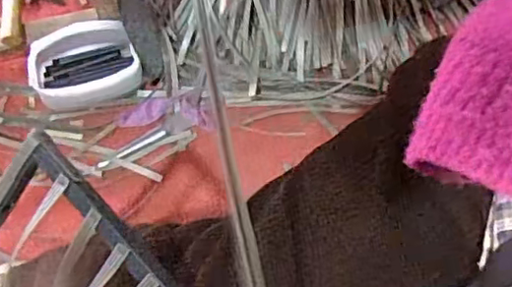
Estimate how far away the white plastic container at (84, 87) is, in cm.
80.5
